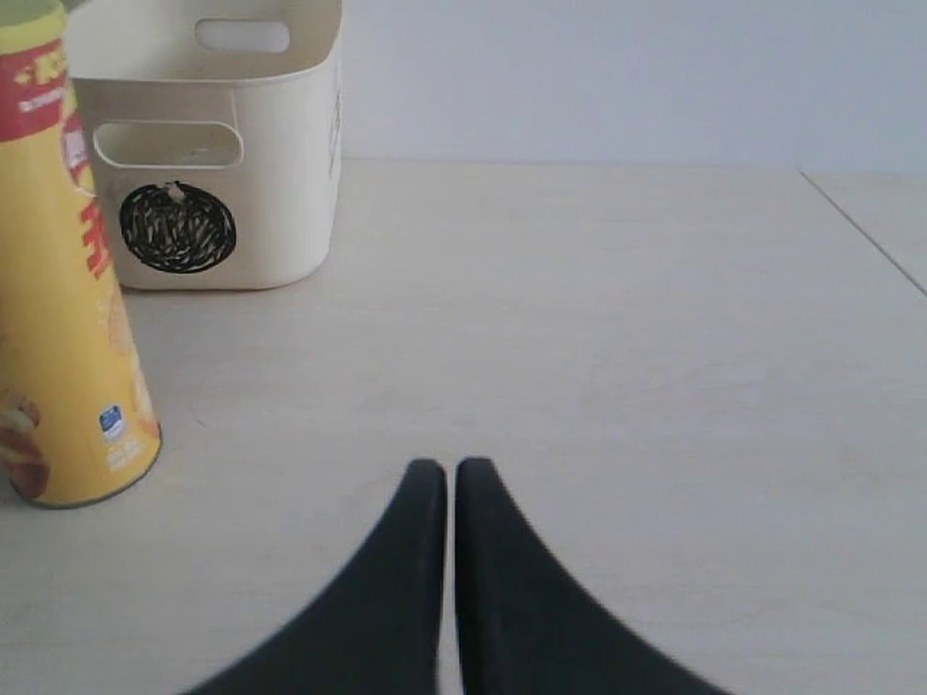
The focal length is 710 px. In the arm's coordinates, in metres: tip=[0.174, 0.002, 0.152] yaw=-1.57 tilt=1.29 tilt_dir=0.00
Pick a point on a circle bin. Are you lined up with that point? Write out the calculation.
Circle bin: pixel (210, 100)
Going straight down, the gripper lands: below the picture
Error right in the picture ≈ -0.133 m
Error up in the picture ≈ 0.307 m
Picture right, in the arm's axes = (cos(yaw), sin(yaw)) = (cos(-1.57), sin(-1.57)) = (0.001, -1.000)
Picture up, in the arm's axes = (-sin(yaw), cos(yaw)) = (1.000, 0.001)
Move = error right × picture right + error up × picture up = -0.133 × (0.001, -1.000) + 0.307 × (1.000, 0.001) = (0.307, 0.133) m
New position = tip + move = (0.174, 0.002) + (0.307, 0.133) = (0.481, 0.135) m
Length of the move = √(0.307² + 0.133²) = 0.335 m
Lined up (within 0.02 m)? 0.335 ≥ 0.02, so no
